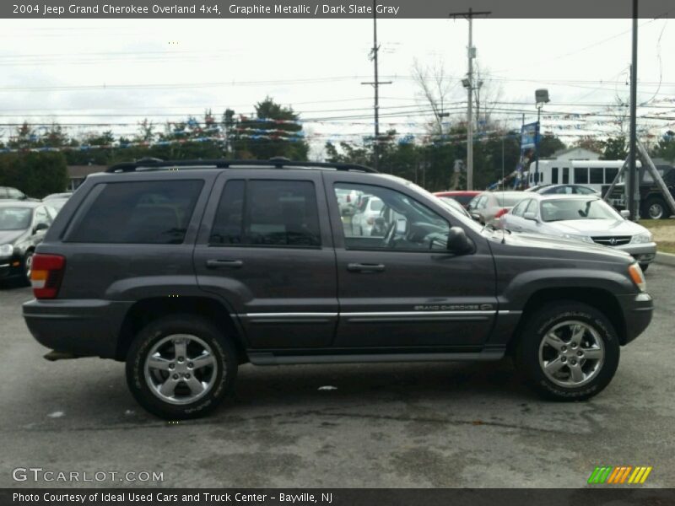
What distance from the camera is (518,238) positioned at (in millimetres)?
6078

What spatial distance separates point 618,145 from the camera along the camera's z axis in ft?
192

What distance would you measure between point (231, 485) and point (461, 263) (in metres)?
2.35

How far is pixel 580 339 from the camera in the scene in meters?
5.75

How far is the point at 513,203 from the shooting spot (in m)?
19.8

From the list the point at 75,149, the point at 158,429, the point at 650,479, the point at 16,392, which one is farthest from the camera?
the point at 75,149

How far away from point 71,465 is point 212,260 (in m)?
1.66

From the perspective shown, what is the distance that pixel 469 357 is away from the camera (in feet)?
18.8

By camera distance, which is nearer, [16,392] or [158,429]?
[158,429]

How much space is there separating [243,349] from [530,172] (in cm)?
4071

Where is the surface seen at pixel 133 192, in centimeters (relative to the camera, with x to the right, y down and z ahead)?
(-151, -45, 567)

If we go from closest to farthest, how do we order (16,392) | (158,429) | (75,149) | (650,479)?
1. (650,479)
2. (158,429)
3. (16,392)
4. (75,149)

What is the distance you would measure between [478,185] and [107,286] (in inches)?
2225

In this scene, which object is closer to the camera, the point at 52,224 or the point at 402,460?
the point at 402,460

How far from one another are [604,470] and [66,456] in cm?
326

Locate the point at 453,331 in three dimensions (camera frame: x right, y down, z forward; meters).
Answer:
(0.85, 0.58, 5.64)

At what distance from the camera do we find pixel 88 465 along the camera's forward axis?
461 cm

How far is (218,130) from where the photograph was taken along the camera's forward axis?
185 feet

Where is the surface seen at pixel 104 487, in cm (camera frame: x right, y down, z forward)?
(-131, 131, 429)

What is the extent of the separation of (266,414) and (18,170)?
4881 centimetres

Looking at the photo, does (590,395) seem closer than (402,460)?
No

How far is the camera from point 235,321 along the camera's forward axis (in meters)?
5.52

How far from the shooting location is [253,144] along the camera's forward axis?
5838cm
